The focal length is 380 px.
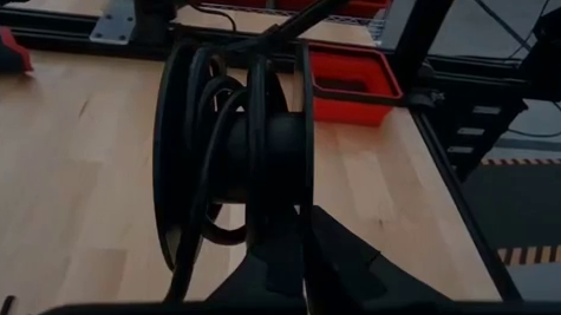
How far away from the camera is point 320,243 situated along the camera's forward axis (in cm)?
8.1

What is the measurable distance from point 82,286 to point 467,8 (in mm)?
3534

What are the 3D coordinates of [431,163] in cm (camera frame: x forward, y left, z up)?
(46.9, -18.3, -0.7)

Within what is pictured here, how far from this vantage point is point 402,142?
0.488m

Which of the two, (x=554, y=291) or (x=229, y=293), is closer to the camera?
(x=229, y=293)

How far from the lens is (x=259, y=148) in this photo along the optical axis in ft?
0.360

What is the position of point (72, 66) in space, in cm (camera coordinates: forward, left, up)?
(48.6, 27.1, 11.8)

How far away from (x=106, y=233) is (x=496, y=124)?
0.606 meters

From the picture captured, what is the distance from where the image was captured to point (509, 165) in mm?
1725

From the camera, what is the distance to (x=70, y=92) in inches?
17.70

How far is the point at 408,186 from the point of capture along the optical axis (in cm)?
43.2

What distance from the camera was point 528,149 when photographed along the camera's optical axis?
1.847m

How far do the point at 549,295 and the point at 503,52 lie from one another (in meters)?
1.902

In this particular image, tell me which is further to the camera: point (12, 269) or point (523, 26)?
point (523, 26)

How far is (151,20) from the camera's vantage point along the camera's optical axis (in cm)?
49.7

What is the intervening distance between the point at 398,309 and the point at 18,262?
1.113 ft

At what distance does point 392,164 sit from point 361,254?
1.304 feet

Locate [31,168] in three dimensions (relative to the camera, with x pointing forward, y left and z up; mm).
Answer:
(361, 242, -10)

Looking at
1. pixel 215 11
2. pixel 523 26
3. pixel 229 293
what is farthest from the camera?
pixel 523 26

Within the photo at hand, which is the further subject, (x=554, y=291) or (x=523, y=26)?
(x=523, y=26)

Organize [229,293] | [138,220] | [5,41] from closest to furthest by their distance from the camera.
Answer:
1. [229,293]
2. [138,220]
3. [5,41]

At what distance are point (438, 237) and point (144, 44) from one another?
0.434m

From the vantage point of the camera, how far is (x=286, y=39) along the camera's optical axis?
53.2 cm
